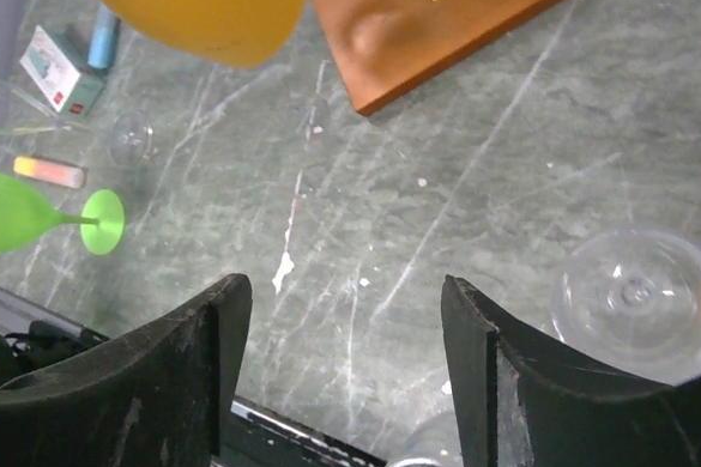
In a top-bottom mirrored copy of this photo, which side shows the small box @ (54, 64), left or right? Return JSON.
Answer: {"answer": "left"}
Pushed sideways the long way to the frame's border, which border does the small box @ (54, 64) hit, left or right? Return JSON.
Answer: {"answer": "right"}
